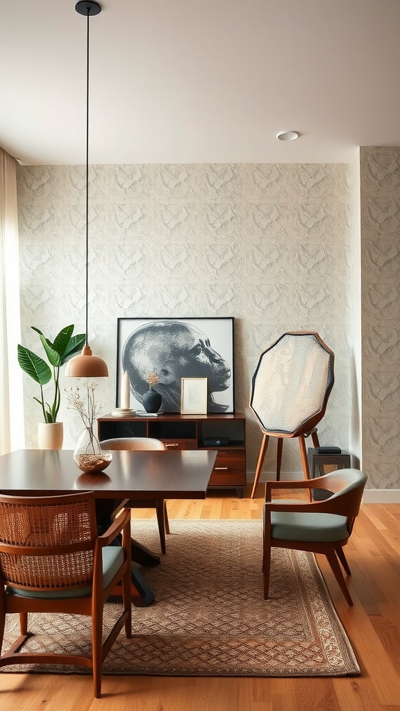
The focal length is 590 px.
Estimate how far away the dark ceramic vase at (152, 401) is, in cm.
546.5
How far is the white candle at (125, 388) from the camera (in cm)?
553.9
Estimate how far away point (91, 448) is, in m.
2.94
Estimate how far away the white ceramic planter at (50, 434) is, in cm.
540.6
